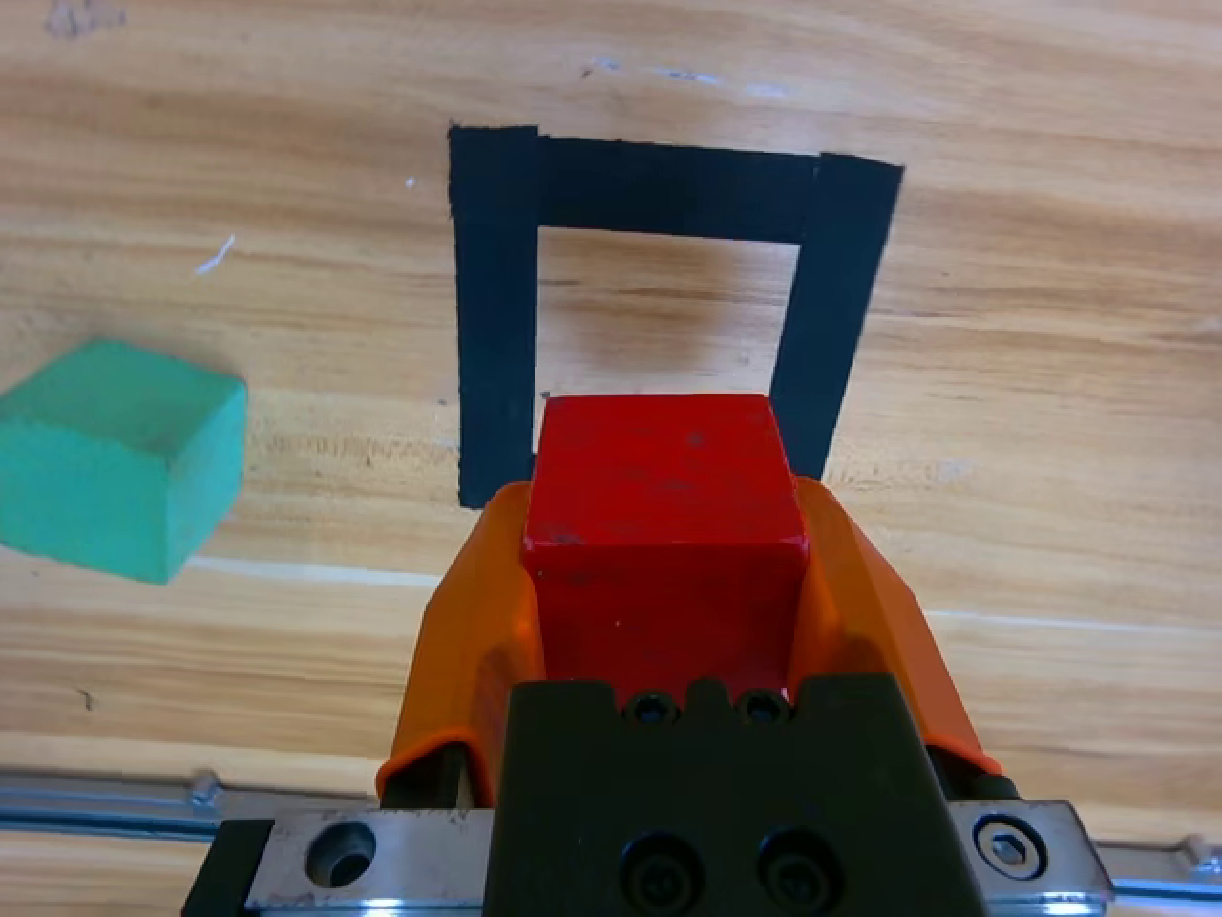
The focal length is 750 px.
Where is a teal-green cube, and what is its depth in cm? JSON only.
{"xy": [121, 438], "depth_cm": 16.6}
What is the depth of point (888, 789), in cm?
6.8
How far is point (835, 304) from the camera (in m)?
0.186
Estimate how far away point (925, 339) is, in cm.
19.0
